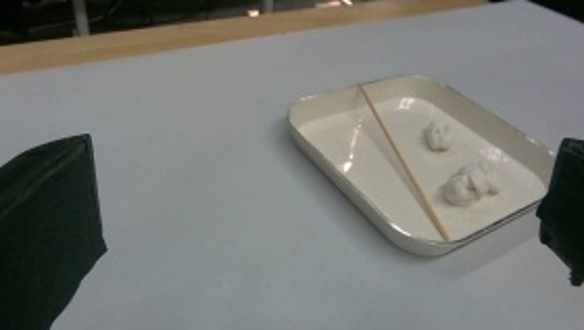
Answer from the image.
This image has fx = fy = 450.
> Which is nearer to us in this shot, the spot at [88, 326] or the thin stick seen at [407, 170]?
Of the spot at [88, 326] and the thin stick seen at [407, 170], the shallower in depth is the spot at [88, 326].
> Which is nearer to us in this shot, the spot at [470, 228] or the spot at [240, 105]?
Of the spot at [470, 228] and the spot at [240, 105], the shallower in depth is the spot at [470, 228].
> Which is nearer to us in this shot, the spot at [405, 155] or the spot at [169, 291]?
Of the spot at [405, 155] and the spot at [169, 291], the shallower in depth is the spot at [169, 291].
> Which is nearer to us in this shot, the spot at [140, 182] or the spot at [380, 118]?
Of the spot at [140, 182] and the spot at [380, 118], the shallower in depth is the spot at [140, 182].
